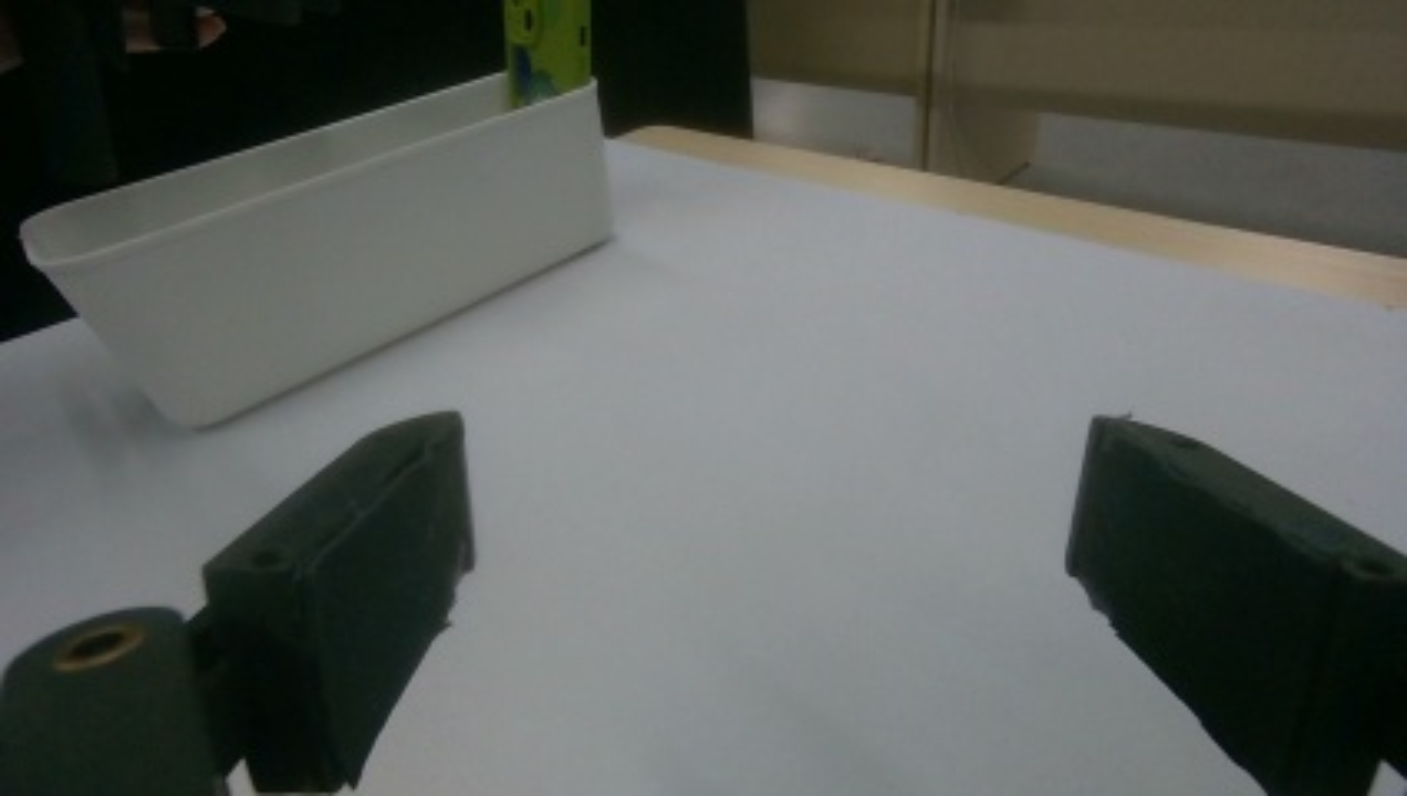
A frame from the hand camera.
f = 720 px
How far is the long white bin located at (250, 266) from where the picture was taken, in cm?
about 32.2 cm
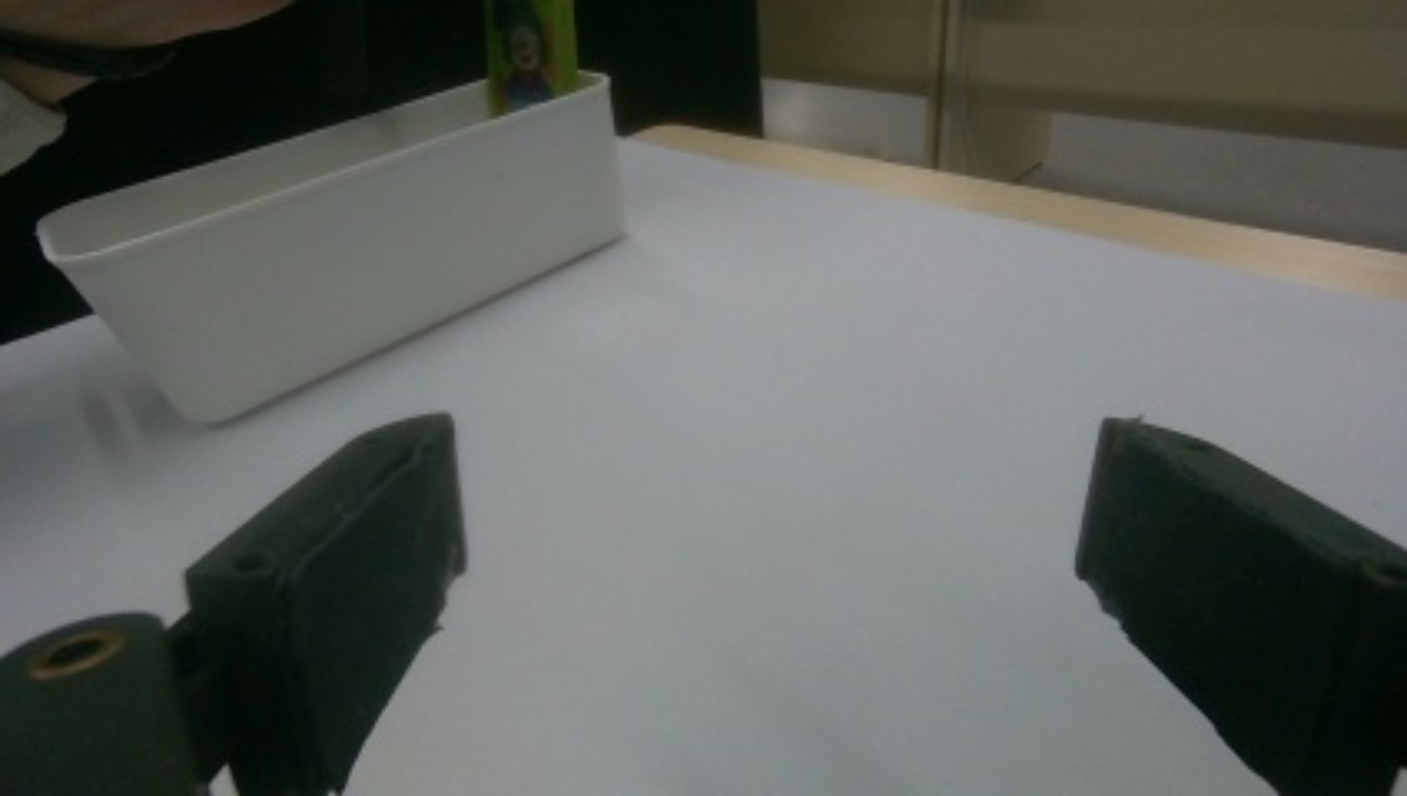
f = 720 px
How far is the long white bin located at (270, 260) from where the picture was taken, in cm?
about 32.4 cm
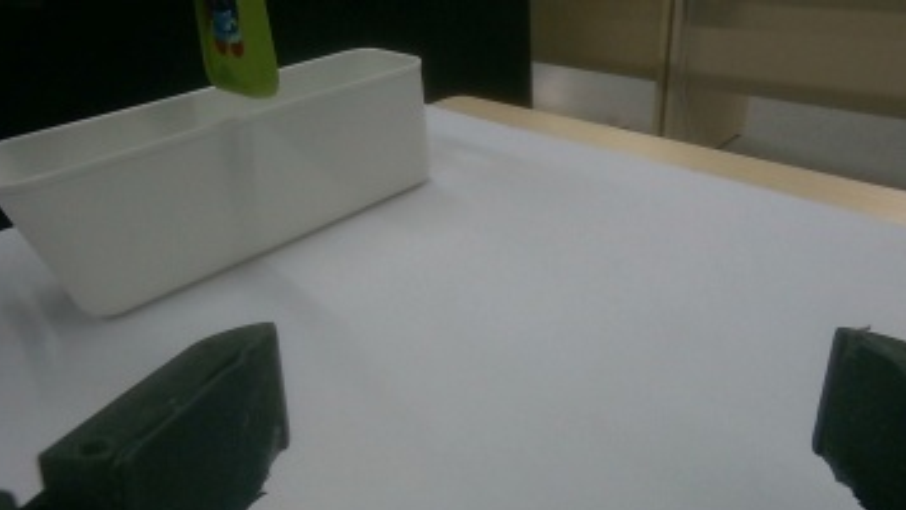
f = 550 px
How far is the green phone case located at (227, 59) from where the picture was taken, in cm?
about 30.9 cm
